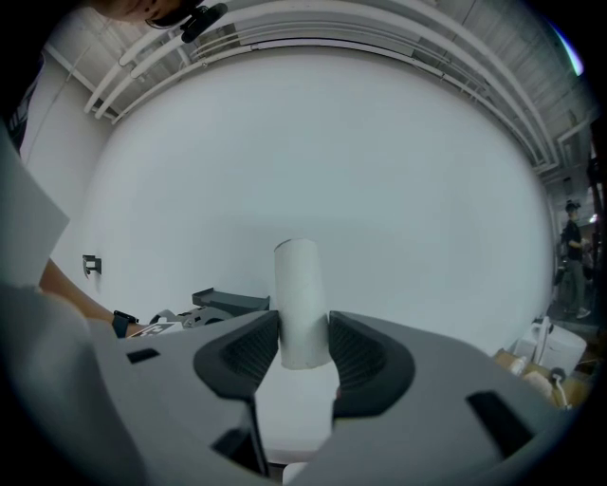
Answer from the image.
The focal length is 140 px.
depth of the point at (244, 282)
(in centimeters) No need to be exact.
It's roughly 35 cm from the lens.

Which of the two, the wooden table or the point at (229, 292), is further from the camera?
I'd need a view that shows the wooden table, and this one doesn't.

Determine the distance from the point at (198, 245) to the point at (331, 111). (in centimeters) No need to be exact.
About 64 cm apart.

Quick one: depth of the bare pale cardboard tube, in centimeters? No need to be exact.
The camera is 11 cm from the bare pale cardboard tube.

